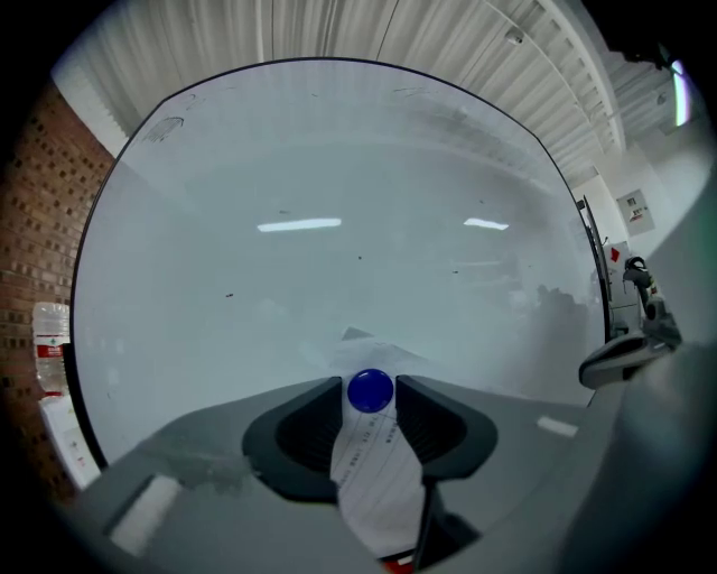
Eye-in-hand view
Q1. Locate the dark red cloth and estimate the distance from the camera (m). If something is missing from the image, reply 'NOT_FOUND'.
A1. NOT_FOUND

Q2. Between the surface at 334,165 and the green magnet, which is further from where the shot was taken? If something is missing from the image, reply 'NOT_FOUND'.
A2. NOT_FOUND

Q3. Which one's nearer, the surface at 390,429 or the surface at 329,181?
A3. the surface at 390,429

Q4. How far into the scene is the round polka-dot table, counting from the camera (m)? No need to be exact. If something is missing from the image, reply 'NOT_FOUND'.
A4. NOT_FOUND

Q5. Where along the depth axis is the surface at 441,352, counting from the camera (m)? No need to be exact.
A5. 0.12 meters

